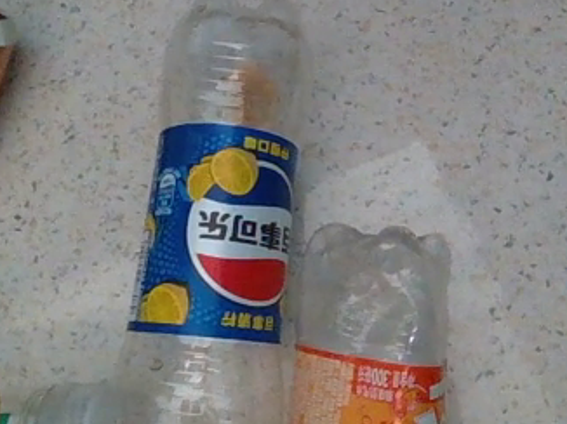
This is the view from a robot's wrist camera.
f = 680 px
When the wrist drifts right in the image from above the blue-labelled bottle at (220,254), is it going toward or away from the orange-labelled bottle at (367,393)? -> toward
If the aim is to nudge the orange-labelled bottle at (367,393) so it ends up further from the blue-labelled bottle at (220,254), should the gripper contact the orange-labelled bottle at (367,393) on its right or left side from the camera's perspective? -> left
